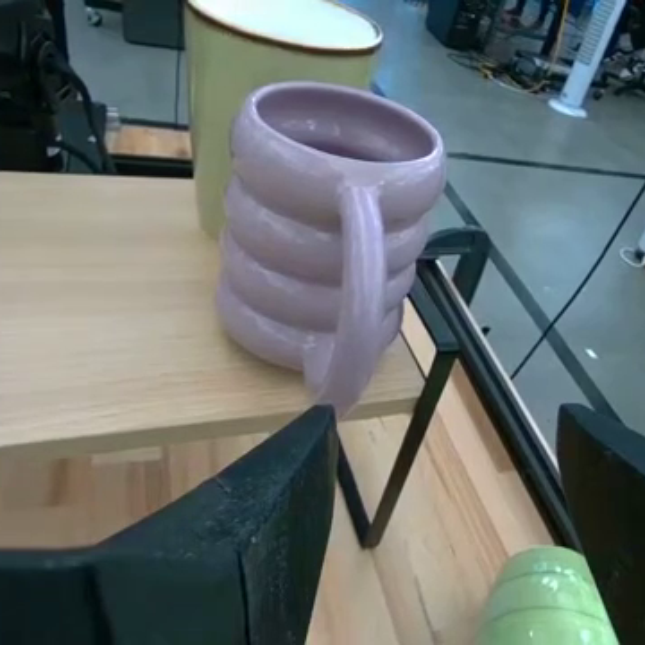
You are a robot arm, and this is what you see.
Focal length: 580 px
In the wrist camera view, aligning the jaws with the green mug at (549, 601) takes a move of 0.066 m to the right and 0.182 m down.
The approach-axis offset between the TCP and the green mug at (549, 601) is 0.132 m.
